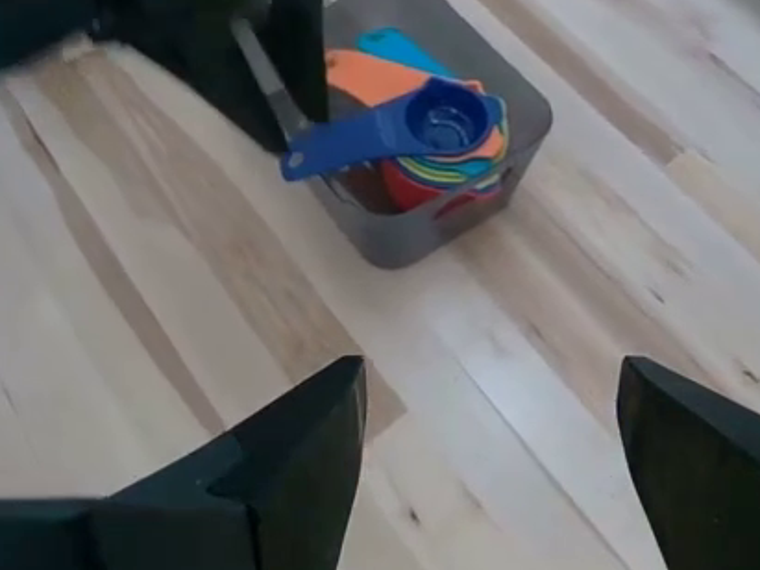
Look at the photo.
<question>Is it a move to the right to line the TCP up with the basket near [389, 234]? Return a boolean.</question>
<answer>False</answer>
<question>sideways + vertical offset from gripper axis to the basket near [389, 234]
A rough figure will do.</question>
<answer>4 centimetres to the left / 5 centimetres down.</answer>
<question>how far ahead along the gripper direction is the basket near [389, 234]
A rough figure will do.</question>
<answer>26 centimetres.</answer>
